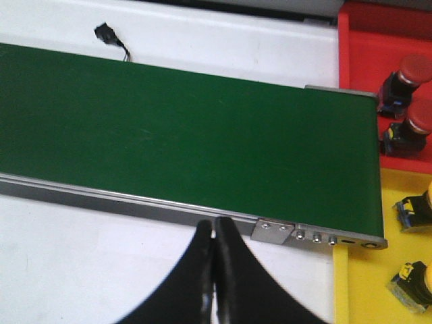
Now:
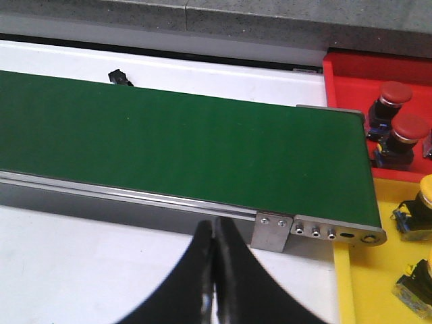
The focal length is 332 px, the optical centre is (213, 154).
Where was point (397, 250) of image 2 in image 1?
[395, 243]
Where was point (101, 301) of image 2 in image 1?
[106, 295]
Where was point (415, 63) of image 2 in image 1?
out of view
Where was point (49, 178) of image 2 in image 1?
[41, 182]
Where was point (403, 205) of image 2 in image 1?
[408, 201]
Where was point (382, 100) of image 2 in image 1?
[400, 77]
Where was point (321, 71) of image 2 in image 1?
[335, 24]
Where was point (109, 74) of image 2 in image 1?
[95, 31]
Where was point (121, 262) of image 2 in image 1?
[123, 255]
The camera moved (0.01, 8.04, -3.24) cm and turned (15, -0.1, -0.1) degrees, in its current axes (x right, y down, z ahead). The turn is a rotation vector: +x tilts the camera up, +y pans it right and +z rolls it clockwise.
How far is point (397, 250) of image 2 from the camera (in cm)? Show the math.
Same point in image 1: (395, 243)
Lens distortion: small
Corrected for the turn = (395, 243) rotated by (-15, 0.1, 0.1) degrees = (417, 346)
Parallax in y = 346 − 250 = 96 px
Pixels from centre = 346 − 154 = 192 px
Depth = (focal length × move down − pixels from centre × move ahead) / parallax = (332 × 8.04 − 192 × (-3.24)) / 96 = (2669.28 − (-622.08)) / 96 = 3291.36 / 96 = 34.3 cm
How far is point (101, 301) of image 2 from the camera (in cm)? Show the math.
Same point in image 1: (106, 295)
Lens distortion: small
Corrected for the turn = (106, 295) rotated by (-15, 0.1, 0.1) degrees = (88, 413)
Parallax in y = 413 − 301 = 112 px
Pixels from centre = 413 − 154 = 259 px
Depth = (focal length × move down − pixels from centre × move ahead) / parallax = (332 × 8.04 − 259 × (-3.24)) / 112 = (2669.28 − (-839.16)) / 112 = 3508.44 / 112 = 31.3 cm
